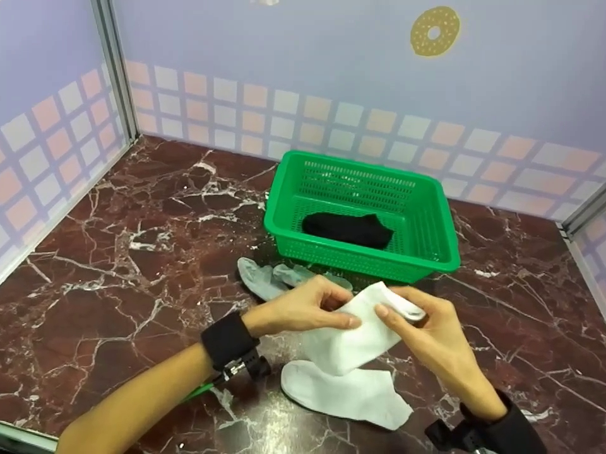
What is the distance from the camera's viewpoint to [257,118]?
0.86m

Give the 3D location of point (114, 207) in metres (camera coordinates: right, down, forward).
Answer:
(-0.414, -0.043, 0.689)

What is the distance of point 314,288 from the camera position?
1.407 feet

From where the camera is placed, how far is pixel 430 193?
745 millimetres

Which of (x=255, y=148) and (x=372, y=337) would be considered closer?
(x=372, y=337)

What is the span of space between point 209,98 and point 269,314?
0.65 meters

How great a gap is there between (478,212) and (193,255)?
0.70 metres

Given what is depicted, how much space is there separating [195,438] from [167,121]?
78.6 cm

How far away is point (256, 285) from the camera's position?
1.978ft

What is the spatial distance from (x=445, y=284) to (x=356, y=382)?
0.993 feet

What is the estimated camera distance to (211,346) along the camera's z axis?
0.38 metres

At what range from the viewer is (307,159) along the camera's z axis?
76.1 centimetres

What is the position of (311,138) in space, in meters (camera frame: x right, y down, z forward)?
(0.022, -0.231, 0.873)

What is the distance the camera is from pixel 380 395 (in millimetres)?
508

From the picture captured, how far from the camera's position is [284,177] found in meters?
0.70

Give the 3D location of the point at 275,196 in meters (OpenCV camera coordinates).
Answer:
(-0.053, -0.059, 0.638)

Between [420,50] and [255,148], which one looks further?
[255,148]

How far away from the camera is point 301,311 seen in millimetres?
409

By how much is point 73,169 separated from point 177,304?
455mm

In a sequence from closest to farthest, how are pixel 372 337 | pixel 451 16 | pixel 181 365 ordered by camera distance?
pixel 181 365, pixel 372 337, pixel 451 16

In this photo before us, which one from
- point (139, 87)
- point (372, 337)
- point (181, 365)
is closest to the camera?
point (181, 365)

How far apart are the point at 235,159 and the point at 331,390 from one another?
61.4cm
